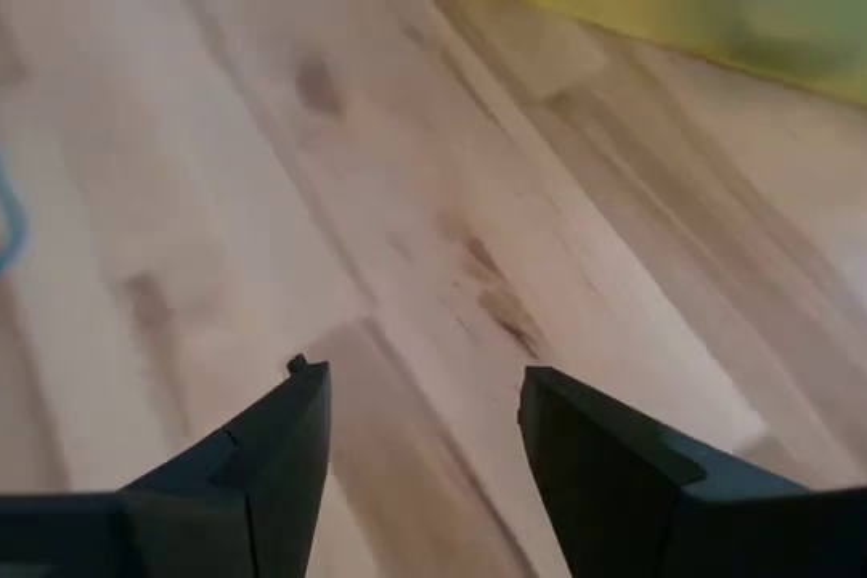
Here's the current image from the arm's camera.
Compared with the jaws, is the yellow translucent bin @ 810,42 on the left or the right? The yellow translucent bin @ 810,42? right.
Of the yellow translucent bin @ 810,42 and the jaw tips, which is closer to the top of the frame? The yellow translucent bin @ 810,42 is nearer the top of the frame than the jaw tips.
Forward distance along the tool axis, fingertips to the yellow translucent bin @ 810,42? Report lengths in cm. Around 10.6 cm forward.
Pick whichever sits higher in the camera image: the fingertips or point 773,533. In the camera image, the fingertips appear higher than point 773,533.
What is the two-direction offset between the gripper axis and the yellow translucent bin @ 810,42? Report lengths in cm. It's 13.9 cm right and 7.3 cm up.
